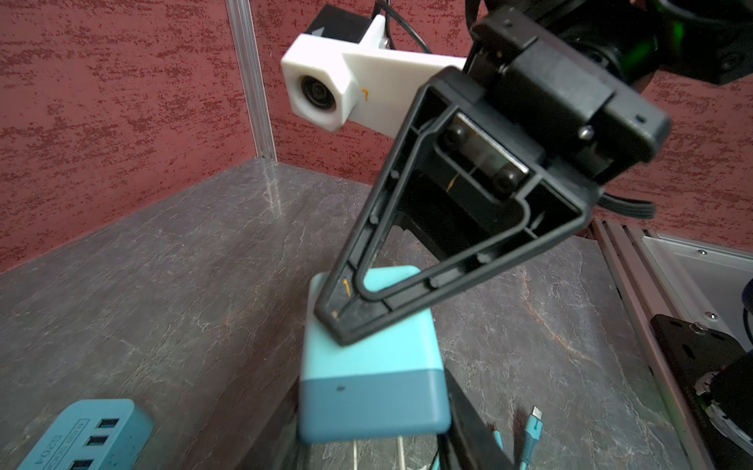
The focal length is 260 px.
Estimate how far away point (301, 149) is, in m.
0.66
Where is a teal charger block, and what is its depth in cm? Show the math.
Pixel: (372, 385)
Edges: (303, 359), (439, 348)
Span in the image = sqrt((439 - 303)^2 + (359 - 348)^2) = 136 px
True span ≈ 3.9 cm
Distance = focal length * true span / span in the image = 260 * 3.9 / 136 = 7.5 cm
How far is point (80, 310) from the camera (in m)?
0.29
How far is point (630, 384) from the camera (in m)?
0.25
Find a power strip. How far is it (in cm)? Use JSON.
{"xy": [98, 434], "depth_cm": 18.0}
